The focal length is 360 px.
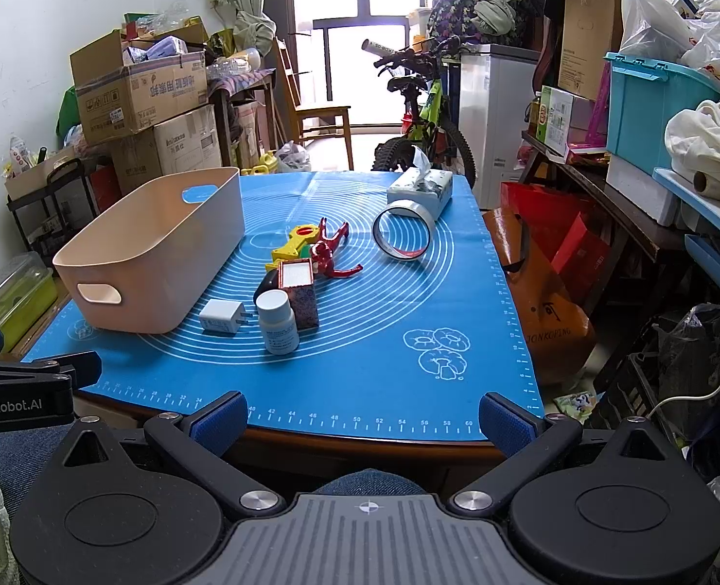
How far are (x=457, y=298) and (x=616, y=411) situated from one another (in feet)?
1.57

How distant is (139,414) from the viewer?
1.026ft

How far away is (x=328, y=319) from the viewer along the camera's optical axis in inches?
16.15

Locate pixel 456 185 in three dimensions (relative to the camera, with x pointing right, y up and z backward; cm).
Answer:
(20.6, 23.2, -73.8)

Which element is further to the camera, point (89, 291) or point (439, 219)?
point (439, 219)

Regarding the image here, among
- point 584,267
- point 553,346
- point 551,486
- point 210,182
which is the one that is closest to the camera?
point 551,486

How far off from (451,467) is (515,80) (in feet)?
5.18

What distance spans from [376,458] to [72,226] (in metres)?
1.49

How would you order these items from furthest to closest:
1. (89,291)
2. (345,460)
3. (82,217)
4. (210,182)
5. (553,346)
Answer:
1. (82,217)
2. (553,346)
3. (210,182)
4. (89,291)
5. (345,460)

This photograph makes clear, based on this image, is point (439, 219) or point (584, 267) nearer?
point (439, 219)

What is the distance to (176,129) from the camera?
1.07 m

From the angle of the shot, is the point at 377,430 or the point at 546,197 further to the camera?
the point at 546,197

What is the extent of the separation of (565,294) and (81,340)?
3.316 feet

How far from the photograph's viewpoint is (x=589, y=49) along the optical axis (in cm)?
75.0

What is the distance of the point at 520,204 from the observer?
1130 millimetres

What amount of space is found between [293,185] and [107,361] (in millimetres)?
551

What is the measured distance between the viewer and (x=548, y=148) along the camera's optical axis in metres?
1.04

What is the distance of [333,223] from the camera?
23.84 inches

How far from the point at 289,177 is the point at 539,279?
653 millimetres

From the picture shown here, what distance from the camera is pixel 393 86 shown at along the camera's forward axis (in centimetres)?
100.8

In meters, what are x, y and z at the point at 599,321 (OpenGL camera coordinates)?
(0.617, -0.067, -0.788)

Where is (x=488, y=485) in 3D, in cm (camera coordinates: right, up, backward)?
(2.5, -3.7, -6.0)

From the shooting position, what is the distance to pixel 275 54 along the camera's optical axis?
174.4 cm
